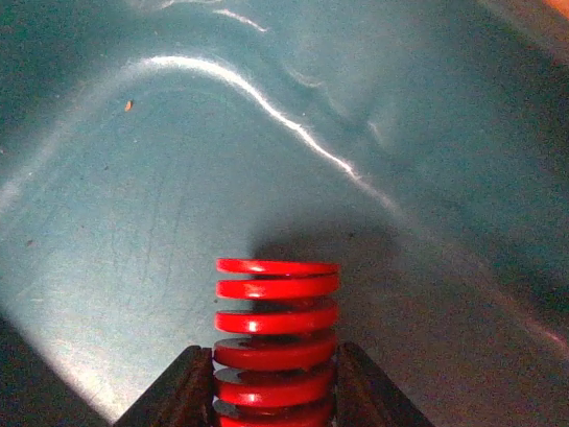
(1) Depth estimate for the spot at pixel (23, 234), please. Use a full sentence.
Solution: From the lens, the spot at pixel (23, 234) is about 11.3 centimeters away.
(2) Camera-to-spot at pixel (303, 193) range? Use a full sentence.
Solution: From the viewpoint of this photo, the spot at pixel (303, 193) is 11.4 centimeters away.
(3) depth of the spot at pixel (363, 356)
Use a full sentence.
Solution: The camera's distance to the spot at pixel (363, 356) comes out to 8.2 centimeters.
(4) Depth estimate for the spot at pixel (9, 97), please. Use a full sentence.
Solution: The spot at pixel (9, 97) has a depth from the camera of 9.9 centimeters.
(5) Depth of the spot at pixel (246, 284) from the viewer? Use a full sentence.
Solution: The depth of the spot at pixel (246, 284) is 8.8 centimeters.
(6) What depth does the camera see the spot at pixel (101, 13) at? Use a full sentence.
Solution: The distance from the camera to the spot at pixel (101, 13) is 9.7 centimeters.
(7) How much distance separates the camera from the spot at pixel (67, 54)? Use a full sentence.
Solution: The camera's distance to the spot at pixel (67, 54) comes out to 10.1 centimeters.
